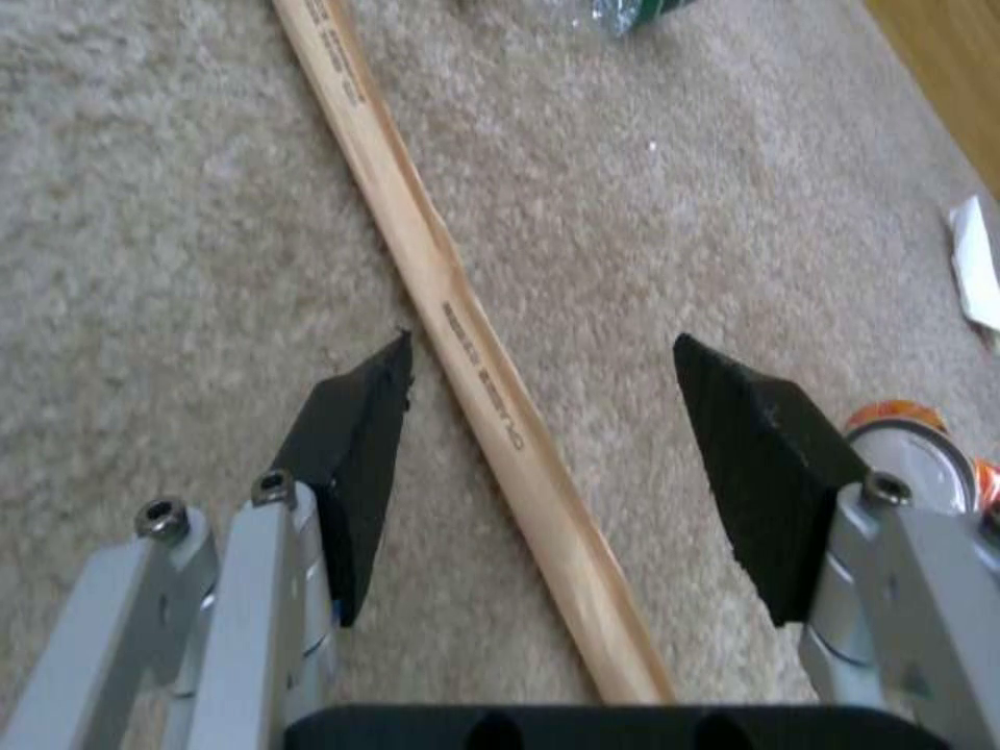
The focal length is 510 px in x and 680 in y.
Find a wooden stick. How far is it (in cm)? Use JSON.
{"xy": [458, 322], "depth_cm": 14.8}
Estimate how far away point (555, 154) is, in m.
0.209
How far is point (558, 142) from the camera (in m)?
0.213
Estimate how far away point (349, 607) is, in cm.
8.8
